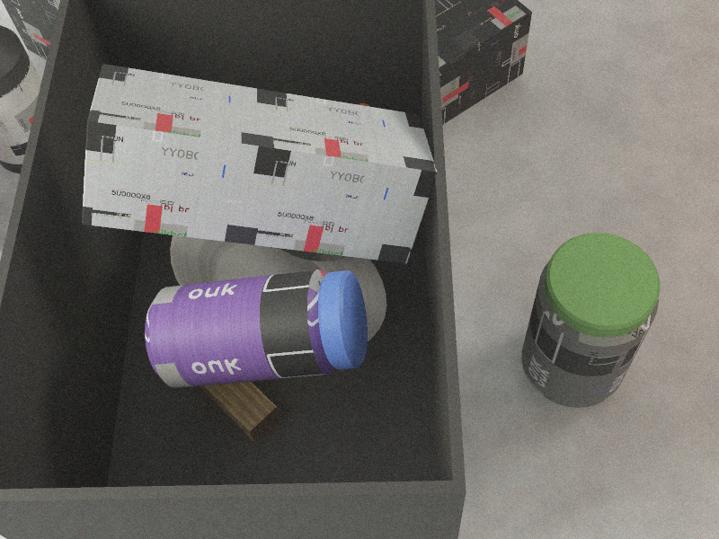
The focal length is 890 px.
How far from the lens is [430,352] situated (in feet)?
2.321

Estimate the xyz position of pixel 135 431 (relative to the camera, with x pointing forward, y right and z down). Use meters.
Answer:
(0.688, -0.174, 0.126)

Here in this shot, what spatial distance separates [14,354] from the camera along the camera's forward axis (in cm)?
51.6

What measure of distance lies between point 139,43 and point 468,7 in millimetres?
290

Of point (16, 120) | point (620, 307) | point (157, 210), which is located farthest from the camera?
point (16, 120)

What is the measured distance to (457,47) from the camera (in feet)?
2.505

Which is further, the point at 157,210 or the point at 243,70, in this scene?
the point at 243,70

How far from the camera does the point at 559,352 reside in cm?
60.9

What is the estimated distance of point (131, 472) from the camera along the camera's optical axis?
2.204 feet

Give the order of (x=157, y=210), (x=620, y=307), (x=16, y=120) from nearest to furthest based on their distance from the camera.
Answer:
(x=157, y=210) → (x=620, y=307) → (x=16, y=120)

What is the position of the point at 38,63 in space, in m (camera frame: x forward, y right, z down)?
(0.892, -0.323, -0.207)

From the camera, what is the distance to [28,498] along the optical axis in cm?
44.3

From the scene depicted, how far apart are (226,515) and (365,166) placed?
0.689ft

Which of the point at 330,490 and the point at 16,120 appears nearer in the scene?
the point at 330,490

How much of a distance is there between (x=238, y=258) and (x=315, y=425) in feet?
0.464

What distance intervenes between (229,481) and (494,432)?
0.203 meters

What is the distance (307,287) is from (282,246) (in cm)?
4.8

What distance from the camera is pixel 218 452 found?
26.60 inches

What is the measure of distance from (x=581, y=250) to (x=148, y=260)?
37.2 centimetres

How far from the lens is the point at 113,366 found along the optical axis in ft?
2.268

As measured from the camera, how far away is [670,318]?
0.714 metres

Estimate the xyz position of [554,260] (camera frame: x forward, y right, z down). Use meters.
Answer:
(0.590, 0.130, -0.006)

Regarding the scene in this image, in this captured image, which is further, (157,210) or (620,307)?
(620,307)
